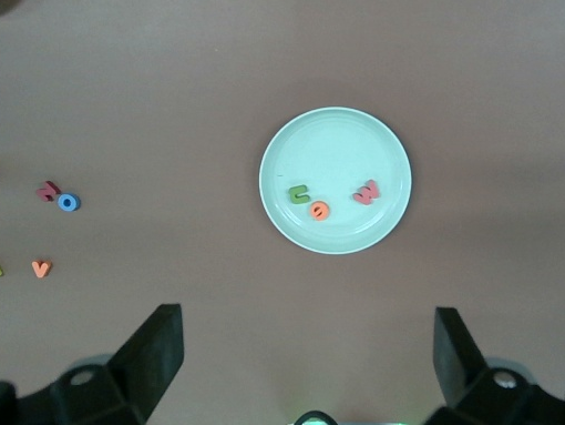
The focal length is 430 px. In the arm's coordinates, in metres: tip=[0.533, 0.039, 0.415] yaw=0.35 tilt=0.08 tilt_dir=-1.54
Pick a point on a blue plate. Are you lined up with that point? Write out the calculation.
Blue plate: pixel (331, 150)
Where the gripper would land: (336, 147)
Error right in the picture ≈ -0.007 m
Error up in the picture ≈ -0.005 m
Picture right, in the arm's axes = (cos(yaw), sin(yaw)) = (cos(0.35), sin(0.35)) = (0.939, 0.343)
Picture up, in the arm's axes = (-sin(yaw), cos(yaw)) = (-0.343, 0.939)
Move = error right * picture right + error up * picture up = -0.007 * (0.939, 0.343) + (-0.005) * (-0.343, 0.939) = (-0.005, -0.007) m
Goal = tip + move = (0.533, 0.039) + (-0.005, -0.007) = (0.528, 0.032) m
Length of the move = sqrt((-0.005)^2 + (-0.007)^2) = 0.009 m
Lined up (within 0.02 m)? 0.009 < 0.02, so yes
